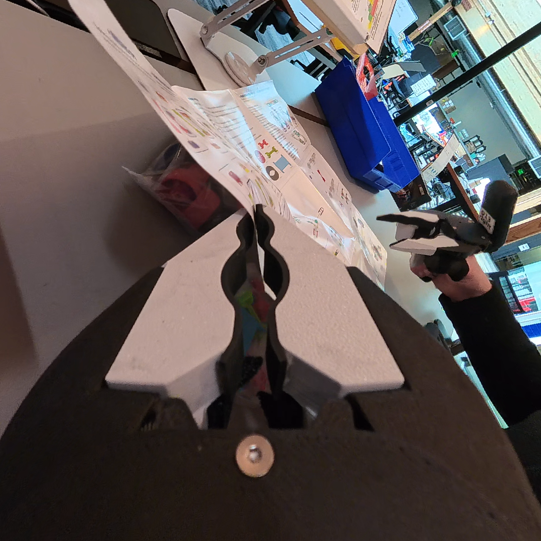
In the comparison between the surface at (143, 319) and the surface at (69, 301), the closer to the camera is the surface at (143, 319).
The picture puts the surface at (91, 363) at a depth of 0.068 metres.
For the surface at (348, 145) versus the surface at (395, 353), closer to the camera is the surface at (395, 353).
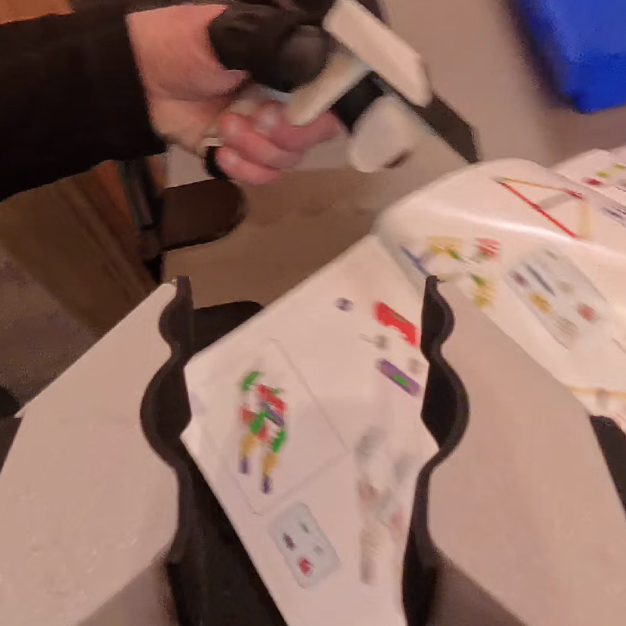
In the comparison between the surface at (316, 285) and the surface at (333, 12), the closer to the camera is the surface at (333, 12).
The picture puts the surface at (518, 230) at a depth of 0.323 metres.
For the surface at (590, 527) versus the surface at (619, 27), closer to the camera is the surface at (590, 527).
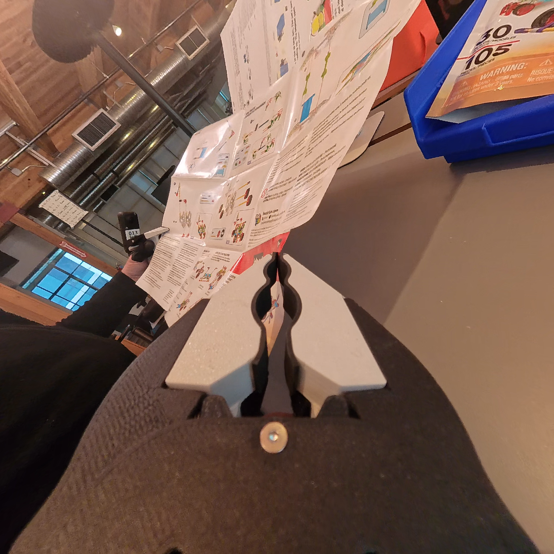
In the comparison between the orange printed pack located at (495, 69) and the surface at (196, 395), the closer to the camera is the surface at (196, 395).
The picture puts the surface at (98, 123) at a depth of 3.902 metres.
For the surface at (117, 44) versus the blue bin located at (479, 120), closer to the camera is the blue bin located at (479, 120).
